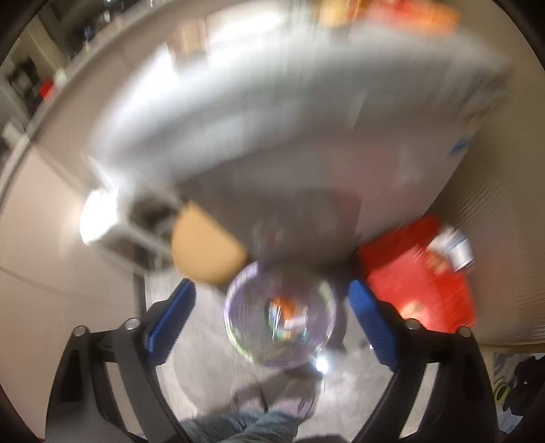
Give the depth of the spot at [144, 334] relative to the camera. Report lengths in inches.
roughly 2.5 in
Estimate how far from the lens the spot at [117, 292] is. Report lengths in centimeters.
roughly 69.8 cm
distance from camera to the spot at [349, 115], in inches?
roughly 5.9 in
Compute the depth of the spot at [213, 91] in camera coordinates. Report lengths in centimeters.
roughly 12.8 cm
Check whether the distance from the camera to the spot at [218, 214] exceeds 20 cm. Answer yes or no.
yes
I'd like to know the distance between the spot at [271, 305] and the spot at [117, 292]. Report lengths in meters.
roughly 0.678 m
